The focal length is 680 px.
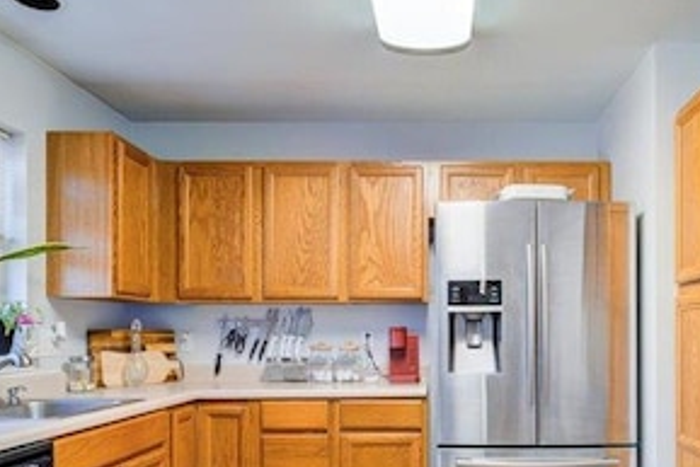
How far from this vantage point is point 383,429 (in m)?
3.37

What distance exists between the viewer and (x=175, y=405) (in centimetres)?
326

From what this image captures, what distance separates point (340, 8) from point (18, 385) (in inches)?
80.7

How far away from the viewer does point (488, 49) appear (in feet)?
10.4

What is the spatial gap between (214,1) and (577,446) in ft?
7.91

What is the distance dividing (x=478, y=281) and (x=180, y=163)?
197cm

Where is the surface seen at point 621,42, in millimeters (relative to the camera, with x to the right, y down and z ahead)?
(1226, -848, 3029)

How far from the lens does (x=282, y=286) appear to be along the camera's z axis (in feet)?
13.2

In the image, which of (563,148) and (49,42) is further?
(563,148)

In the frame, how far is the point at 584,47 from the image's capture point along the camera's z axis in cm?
310

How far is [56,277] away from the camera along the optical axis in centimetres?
357

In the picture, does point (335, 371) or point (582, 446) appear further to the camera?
point (335, 371)

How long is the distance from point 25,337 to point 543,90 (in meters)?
2.78

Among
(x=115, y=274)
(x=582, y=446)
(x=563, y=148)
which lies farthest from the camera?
(x=563, y=148)

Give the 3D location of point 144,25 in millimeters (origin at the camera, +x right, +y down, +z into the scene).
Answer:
(-818, -837, 3169)

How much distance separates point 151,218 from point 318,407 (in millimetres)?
1417

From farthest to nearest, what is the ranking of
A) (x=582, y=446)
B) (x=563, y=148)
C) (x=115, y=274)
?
1. (x=563, y=148)
2. (x=115, y=274)
3. (x=582, y=446)

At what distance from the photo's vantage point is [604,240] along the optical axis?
305 cm

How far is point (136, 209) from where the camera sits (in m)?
3.82

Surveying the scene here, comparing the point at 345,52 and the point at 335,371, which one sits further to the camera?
the point at 335,371

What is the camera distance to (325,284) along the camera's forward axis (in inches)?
156

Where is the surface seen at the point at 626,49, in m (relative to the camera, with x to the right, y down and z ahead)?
(1.28, -0.84, 3.10)

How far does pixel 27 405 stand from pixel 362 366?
1.88 m
